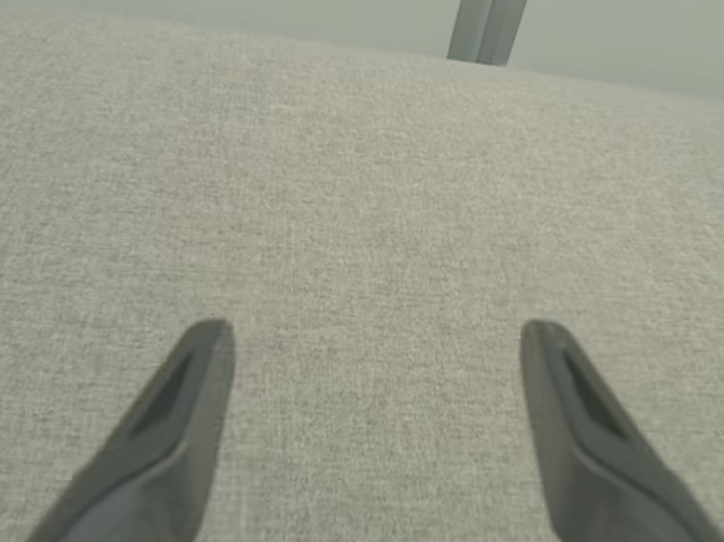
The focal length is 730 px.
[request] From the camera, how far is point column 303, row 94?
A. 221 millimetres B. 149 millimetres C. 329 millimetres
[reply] C
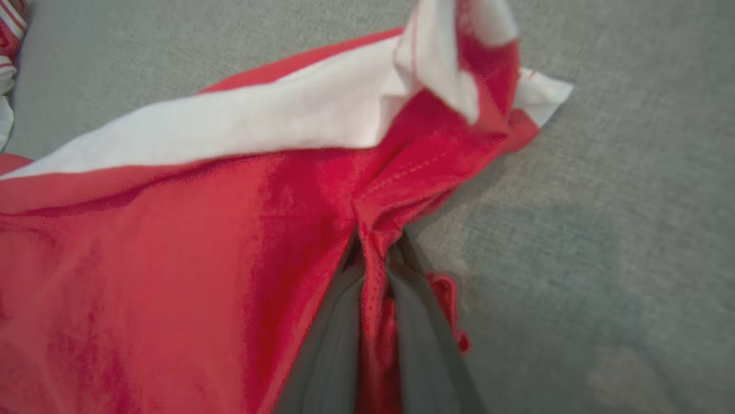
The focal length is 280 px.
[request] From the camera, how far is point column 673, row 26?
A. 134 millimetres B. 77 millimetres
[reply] B
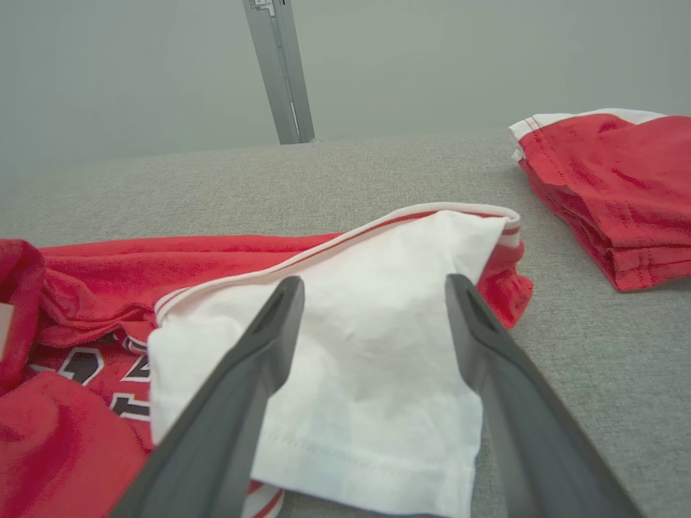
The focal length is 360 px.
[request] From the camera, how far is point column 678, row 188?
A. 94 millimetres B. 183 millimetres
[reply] B
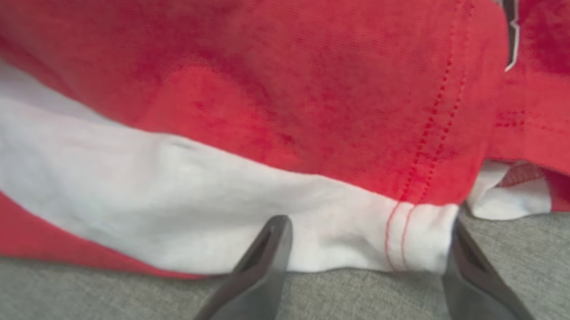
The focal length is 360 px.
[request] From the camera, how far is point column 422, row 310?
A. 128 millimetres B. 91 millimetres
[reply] B
